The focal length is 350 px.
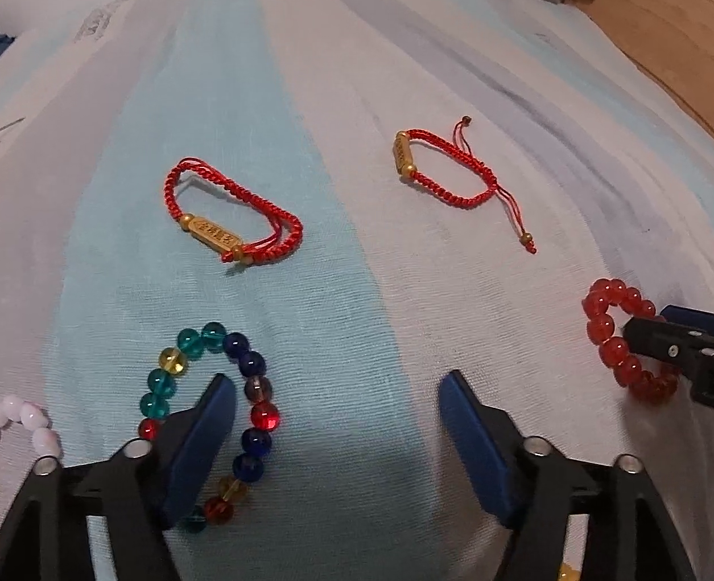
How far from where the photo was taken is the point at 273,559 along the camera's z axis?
0.08m

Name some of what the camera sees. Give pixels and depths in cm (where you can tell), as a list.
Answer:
- striped bedsheet [340,273]: 14.1 cm
- wooden headboard [693,50]
- multicoloured bead bracelet [249,369]

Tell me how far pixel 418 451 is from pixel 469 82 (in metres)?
0.33

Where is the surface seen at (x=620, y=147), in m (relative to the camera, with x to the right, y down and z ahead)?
(0.291, -0.155, 0.277)

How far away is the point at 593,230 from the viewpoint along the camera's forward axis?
18.3 cm

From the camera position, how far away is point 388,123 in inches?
8.43

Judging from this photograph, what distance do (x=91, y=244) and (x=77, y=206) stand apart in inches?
1.66

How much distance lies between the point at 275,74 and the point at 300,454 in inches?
11.41

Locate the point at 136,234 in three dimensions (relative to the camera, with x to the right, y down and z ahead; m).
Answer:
(-0.105, -0.027, 0.142)

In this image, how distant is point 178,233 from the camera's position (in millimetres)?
143

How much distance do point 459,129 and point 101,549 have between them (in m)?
0.30

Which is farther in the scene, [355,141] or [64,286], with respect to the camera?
[355,141]

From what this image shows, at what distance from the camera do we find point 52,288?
0.396ft

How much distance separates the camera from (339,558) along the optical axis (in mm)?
87

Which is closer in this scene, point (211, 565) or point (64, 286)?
point (211, 565)

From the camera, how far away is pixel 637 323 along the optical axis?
138mm

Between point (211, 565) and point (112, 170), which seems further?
point (112, 170)

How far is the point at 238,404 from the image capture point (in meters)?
0.11
